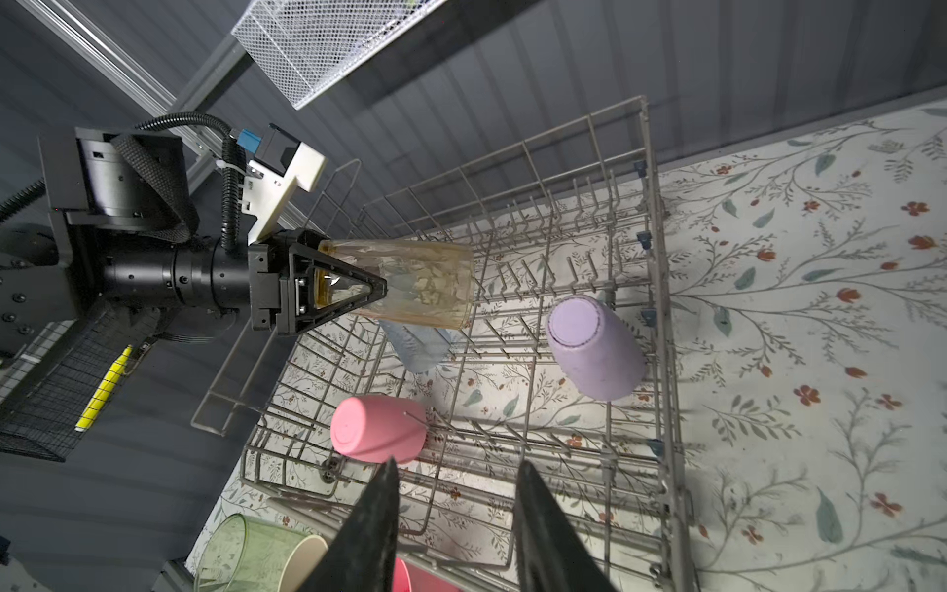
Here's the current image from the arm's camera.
Pushing it away from the image centre, which direction does the green cup go: right or left?
=> left
With the least rotation, the arm should get the green cup off the edge of the image. Should the camera yaw left or right?
=> right
Discarding the one that sits lower in the picture, which of the green cup or the lavender tumbler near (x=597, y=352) is kept?
=> the lavender tumbler
A curtain is raised over the photo from its bottom edge. Which of the lavender tumbler or the green cup gets covered first?
=> the green cup
